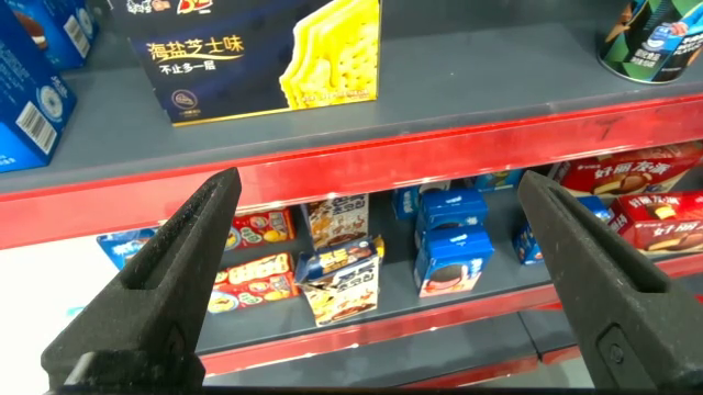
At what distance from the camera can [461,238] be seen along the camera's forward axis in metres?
0.531

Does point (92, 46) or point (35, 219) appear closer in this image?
point (35, 219)

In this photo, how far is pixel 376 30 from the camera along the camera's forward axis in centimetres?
24.2

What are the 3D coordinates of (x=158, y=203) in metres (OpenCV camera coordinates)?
(-0.139, 0.001, 0.257)

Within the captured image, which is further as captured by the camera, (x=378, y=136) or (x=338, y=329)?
(x=338, y=329)

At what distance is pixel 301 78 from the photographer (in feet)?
0.863

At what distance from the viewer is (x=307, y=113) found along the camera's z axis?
0.280 m

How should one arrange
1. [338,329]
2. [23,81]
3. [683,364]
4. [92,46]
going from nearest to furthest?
[683,364]
[23,81]
[92,46]
[338,329]

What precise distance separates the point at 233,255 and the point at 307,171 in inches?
16.66

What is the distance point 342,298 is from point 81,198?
36.0 centimetres

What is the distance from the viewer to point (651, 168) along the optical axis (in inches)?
25.29

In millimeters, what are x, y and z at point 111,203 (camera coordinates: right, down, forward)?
(-169, 1, 249)

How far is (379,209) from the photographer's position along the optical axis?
0.691 meters

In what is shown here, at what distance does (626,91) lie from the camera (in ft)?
0.952

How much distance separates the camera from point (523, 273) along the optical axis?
631mm

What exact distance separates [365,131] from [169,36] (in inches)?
5.61

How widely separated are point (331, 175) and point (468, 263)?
0.345m
